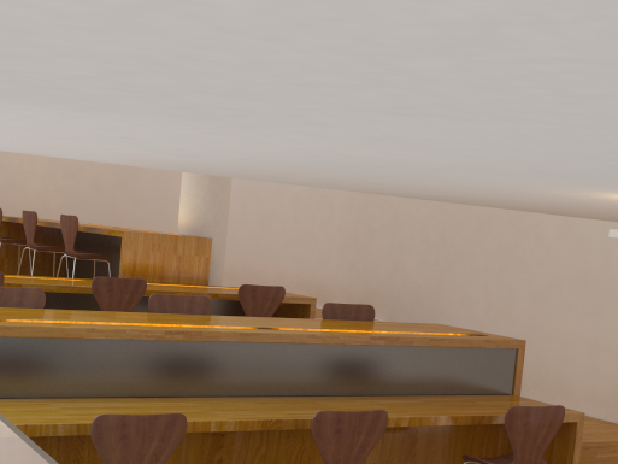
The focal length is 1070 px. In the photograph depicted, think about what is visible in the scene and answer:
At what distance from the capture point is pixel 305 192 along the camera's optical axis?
10.7 meters

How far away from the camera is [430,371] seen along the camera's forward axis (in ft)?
18.8

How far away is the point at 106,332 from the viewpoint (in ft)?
15.4

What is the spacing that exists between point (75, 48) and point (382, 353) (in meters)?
4.83

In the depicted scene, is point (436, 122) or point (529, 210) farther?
point (529, 210)

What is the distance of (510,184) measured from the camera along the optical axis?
2.09 metres

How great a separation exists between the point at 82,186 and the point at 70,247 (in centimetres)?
334

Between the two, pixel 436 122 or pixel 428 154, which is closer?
pixel 436 122

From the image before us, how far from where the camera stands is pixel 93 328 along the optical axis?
464 centimetres

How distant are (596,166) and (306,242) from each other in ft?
30.0

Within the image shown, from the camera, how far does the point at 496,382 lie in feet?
19.7

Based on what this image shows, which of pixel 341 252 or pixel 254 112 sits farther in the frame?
pixel 341 252

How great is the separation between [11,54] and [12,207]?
10846 millimetres

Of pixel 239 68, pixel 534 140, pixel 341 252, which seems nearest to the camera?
pixel 239 68

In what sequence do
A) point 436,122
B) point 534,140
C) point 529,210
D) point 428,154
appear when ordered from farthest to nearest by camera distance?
point 529,210, point 428,154, point 534,140, point 436,122

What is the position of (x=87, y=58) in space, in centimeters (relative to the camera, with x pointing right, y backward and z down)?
(-18, -86, -14)

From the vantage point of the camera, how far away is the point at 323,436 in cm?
440

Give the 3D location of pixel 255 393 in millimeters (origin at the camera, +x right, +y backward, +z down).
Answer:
(-257, -5133, 782)

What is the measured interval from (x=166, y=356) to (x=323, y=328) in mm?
1083

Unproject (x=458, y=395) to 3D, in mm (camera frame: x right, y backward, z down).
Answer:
(812, -5810, 893)

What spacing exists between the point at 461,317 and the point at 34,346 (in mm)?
4779

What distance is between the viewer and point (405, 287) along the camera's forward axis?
9.27 m

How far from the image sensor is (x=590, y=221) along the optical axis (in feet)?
25.0
